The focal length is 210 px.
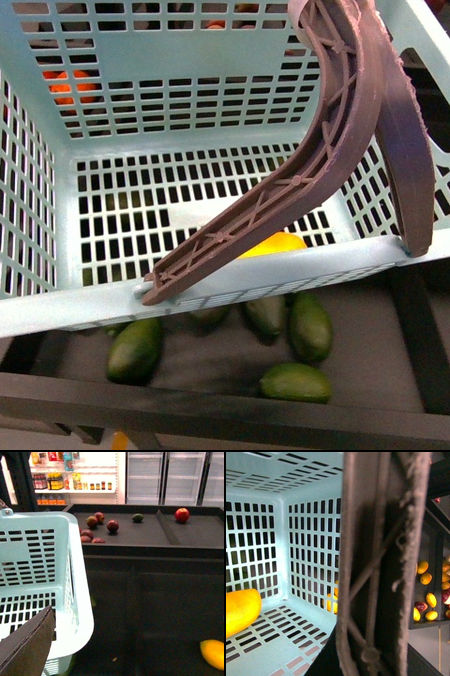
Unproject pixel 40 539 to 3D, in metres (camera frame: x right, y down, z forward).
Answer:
(-0.142, -0.049, 0.416)

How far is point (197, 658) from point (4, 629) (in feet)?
1.57

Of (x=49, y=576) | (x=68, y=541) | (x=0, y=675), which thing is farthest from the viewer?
(x=49, y=576)

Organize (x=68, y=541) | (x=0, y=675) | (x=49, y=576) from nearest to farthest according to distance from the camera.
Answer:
1. (x=0, y=675)
2. (x=68, y=541)
3. (x=49, y=576)

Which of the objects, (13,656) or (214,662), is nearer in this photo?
(13,656)

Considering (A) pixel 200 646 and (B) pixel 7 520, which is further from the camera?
(A) pixel 200 646

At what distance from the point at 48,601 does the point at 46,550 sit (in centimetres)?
11.9

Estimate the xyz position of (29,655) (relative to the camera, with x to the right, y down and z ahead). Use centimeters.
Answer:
(-3.1, 3.5, 7.8)

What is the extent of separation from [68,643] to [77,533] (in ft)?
0.67

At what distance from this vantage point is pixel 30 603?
1.535ft

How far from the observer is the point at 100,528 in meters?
1.03

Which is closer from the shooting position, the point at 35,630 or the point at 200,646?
the point at 35,630

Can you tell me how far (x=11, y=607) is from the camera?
0.45 m

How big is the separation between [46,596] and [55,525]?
18.0cm

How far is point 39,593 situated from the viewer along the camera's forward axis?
0.49m

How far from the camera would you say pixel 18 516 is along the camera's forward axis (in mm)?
388

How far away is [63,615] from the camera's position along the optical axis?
446mm

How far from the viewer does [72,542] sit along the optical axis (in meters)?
0.34

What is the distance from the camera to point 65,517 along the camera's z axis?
0.40 meters

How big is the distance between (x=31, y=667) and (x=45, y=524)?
356 millimetres

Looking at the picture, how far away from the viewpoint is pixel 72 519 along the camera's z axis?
39.8 centimetres

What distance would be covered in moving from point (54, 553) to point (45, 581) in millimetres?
88

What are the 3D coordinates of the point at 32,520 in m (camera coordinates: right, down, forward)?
(-0.151, -0.081, 0.394)
